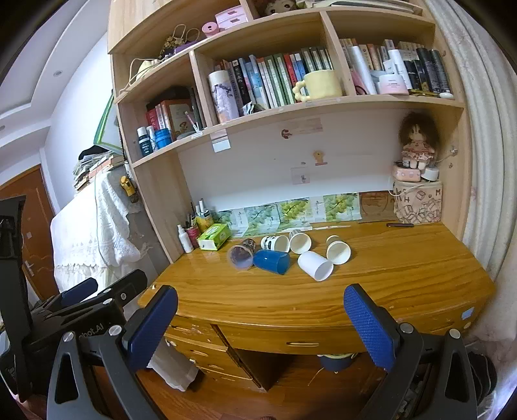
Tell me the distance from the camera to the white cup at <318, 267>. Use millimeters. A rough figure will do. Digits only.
486
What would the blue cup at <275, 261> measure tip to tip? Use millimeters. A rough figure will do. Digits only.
109
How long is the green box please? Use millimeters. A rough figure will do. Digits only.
155
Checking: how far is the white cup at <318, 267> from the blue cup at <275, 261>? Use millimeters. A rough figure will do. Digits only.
127
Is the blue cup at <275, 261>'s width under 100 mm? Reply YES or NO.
YES
